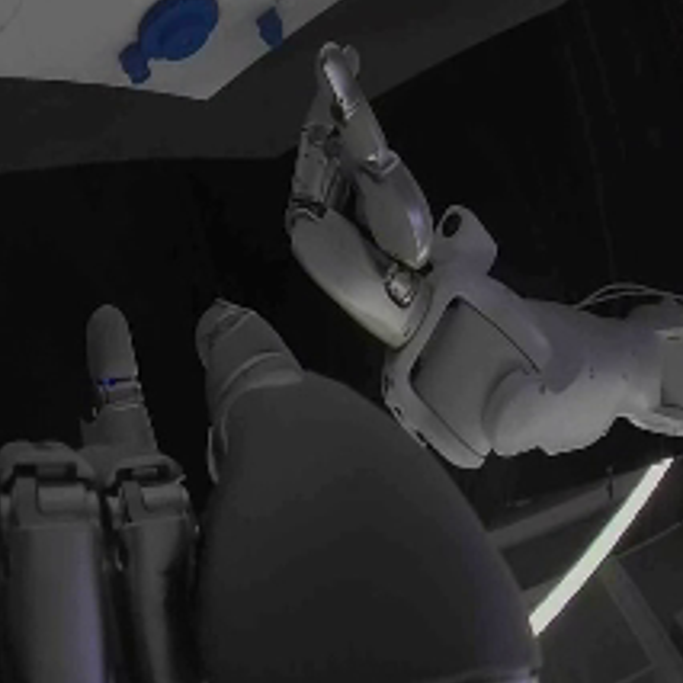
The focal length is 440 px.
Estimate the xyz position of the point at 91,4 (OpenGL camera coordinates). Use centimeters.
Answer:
(-13.9, 17.3, -20.6)

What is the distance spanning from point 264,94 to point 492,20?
38.3 cm

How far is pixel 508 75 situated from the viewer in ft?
4.073

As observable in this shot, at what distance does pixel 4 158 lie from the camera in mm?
290

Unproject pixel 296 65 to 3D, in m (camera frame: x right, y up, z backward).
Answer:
(-0.042, 0.267, -0.488)

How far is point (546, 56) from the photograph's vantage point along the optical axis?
1.295 metres

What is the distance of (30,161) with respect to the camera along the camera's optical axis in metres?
0.327

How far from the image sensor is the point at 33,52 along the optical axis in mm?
206

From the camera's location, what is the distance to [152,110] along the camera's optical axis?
1.298ft

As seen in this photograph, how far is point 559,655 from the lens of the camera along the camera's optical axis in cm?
201.2

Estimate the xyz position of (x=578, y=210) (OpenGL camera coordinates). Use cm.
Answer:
(75.9, 33.6, -128.6)

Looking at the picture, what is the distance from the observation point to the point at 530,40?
1.293 meters

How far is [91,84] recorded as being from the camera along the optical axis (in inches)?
11.24
